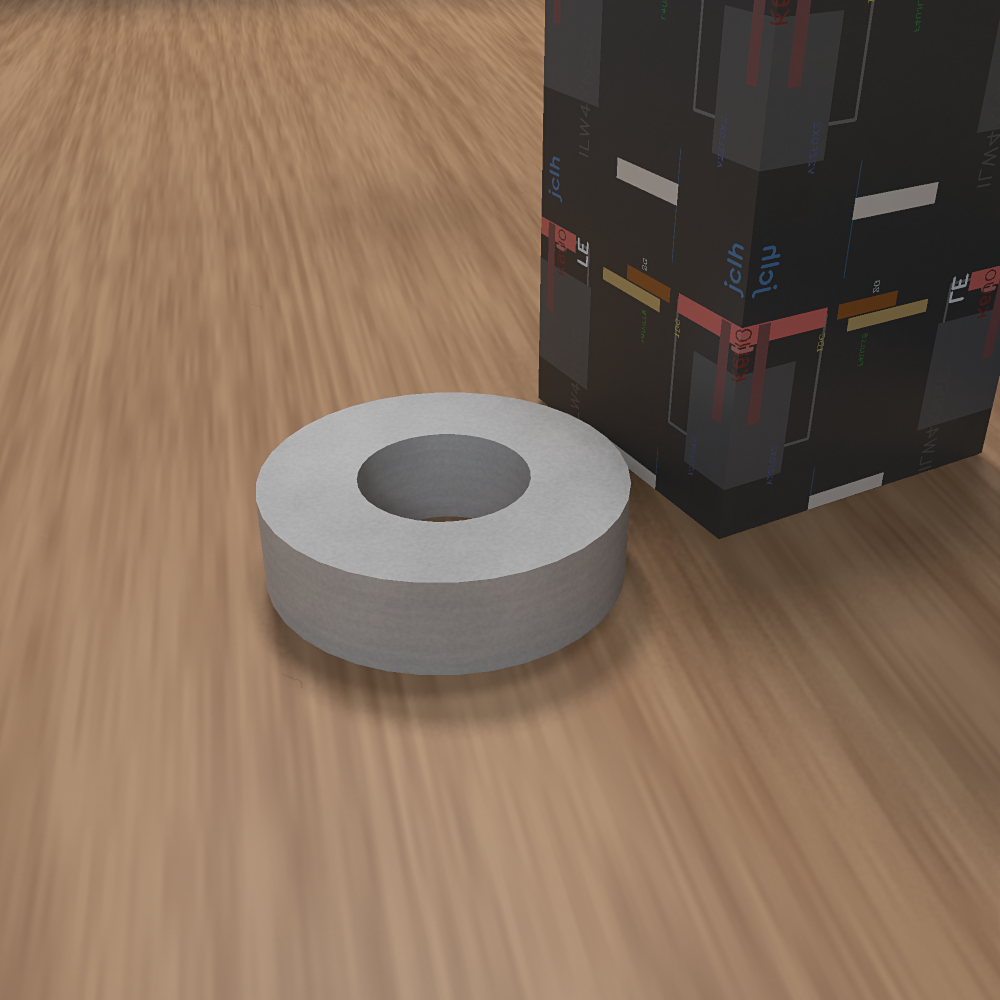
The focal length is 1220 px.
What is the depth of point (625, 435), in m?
0.26
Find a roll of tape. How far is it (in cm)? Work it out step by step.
Position in the image: (444, 571)
Edge pixels: (260, 534), (627, 534)
Apparent size = 627 - 260 = 367 px
Real size: about 6.4 cm
Distance = focal length * real size / apparent size = 1220 * 6.4 / 367 = 21.3 cm
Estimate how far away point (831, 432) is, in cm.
24.1
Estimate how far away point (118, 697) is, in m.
0.20
